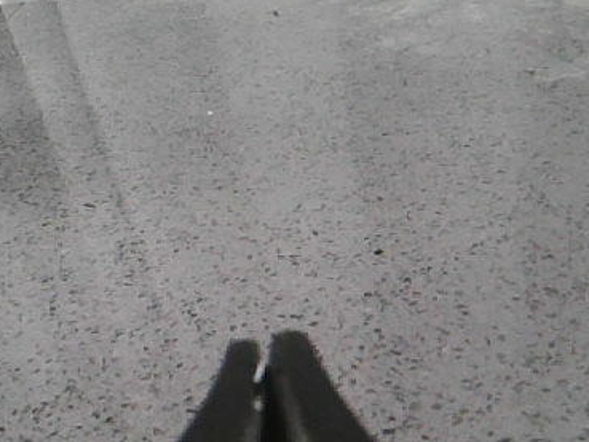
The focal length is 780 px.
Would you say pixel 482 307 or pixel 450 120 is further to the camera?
pixel 450 120

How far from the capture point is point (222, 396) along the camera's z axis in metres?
0.09

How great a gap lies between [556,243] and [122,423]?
0.15m

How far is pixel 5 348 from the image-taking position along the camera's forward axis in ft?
0.82

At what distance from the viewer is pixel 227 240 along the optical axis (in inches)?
11.52

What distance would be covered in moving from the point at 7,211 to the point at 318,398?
0.874ft

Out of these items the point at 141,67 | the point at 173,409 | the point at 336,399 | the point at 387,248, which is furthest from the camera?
the point at 141,67

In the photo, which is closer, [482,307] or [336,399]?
[336,399]

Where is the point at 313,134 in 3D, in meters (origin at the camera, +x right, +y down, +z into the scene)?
(0.009, -0.040, 0.365)

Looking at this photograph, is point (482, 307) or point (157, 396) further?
point (482, 307)

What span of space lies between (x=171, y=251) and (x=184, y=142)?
0.09m

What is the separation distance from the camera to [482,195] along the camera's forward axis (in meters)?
0.30

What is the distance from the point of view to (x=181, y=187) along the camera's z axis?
1.090 feet

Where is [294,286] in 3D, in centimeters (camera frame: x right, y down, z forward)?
(0.0, 2.2, 26.4)

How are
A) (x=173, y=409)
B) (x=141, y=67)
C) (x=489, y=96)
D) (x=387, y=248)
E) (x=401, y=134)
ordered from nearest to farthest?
1. (x=173, y=409)
2. (x=387, y=248)
3. (x=401, y=134)
4. (x=489, y=96)
5. (x=141, y=67)

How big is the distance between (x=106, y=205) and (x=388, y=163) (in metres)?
0.12

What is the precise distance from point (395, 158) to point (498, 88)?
87 millimetres

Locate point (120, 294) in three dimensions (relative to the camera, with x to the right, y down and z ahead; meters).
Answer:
(-0.060, 0.025, 0.269)

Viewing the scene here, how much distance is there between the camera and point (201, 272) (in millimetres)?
276

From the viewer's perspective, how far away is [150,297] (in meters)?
0.27

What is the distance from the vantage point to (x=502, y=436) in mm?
202

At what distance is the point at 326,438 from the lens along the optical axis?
0.09 meters

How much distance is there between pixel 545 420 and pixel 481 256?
74 mm
